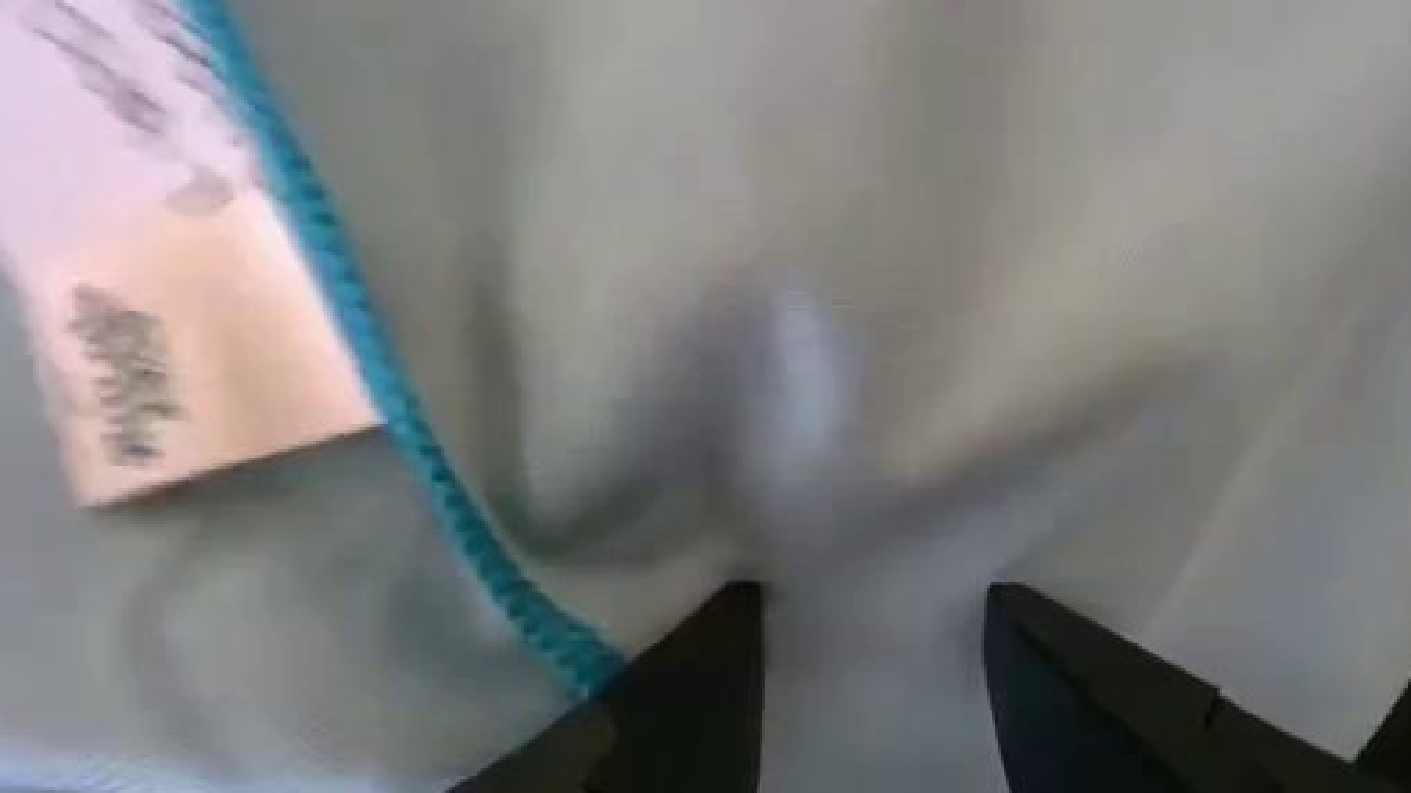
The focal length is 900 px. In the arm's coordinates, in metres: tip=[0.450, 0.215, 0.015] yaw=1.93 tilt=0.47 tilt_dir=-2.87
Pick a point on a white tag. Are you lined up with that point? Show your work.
White tag: at (81, 145)
Spot straight below the gripper: (870, 617)
Gap right in the picture ≈ -0.097 m
Gap up in the picture ≈ 0.057 m
Picture right, in the arm's axes = (cos(yaw), sin(yaw)) = (cos(1.93), sin(1.93)) = (-0.352, 0.936)
Picture up, in the arm's axes = (-sin(yaw), cos(yaw)) = (-0.936, -0.352)
Move = gap right × picture right + gap up × picture up = -0.097 × (-0.352, 0.936) + 0.057 × (-0.936, -0.352) = (-0.019, -0.111) m
Target = tip + move = (0.450, 0.215) + (-0.019, -0.111) = (0.431, 0.104) m
Distance to move = √((-0.019)² + (-0.111)²) = 0.113 m
Lined up (within 0.02 m)? 0.113 ≥ 0.02, so no
